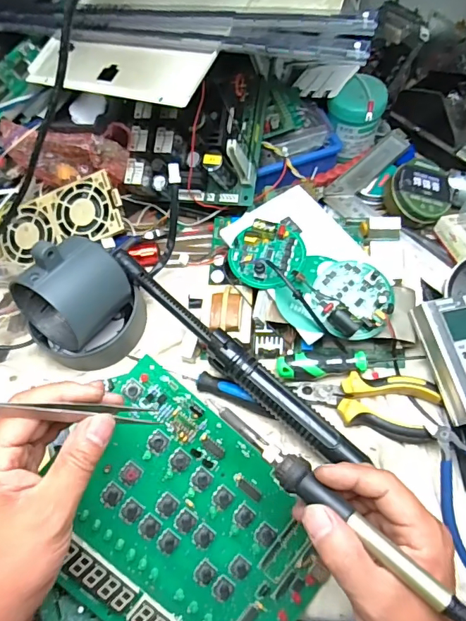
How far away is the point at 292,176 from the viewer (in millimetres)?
509

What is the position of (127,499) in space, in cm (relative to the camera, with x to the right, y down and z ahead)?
(-7.7, 13.8, 33.9)

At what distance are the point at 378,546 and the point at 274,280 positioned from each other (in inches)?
9.12

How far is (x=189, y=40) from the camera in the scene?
37.9 cm

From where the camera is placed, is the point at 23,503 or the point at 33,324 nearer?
the point at 23,503

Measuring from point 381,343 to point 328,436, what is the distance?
111mm

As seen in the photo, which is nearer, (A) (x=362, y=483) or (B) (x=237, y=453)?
(A) (x=362, y=483)

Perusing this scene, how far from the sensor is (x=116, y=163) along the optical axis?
470mm

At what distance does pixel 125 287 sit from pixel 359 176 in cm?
27.7

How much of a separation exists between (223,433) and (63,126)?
333 mm

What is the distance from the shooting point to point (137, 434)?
346mm

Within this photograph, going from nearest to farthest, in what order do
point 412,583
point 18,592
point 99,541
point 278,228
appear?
point 18,592 → point 412,583 → point 99,541 → point 278,228

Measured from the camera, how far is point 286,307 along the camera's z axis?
0.42 metres

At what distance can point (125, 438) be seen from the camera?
0.34 metres

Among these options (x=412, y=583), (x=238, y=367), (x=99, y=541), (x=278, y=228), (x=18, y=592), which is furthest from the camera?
(x=278, y=228)

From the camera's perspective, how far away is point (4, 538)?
0.24m

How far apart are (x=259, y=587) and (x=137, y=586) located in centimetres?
9.1

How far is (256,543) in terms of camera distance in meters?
0.35

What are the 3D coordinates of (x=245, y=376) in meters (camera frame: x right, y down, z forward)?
(0.011, 0.056, 0.395)

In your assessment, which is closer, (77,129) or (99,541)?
(99,541)

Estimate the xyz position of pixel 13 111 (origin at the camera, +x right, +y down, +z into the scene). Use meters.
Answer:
(-0.215, -0.195, 0.461)

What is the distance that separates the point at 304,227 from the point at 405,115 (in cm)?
22.5

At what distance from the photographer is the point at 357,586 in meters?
0.26
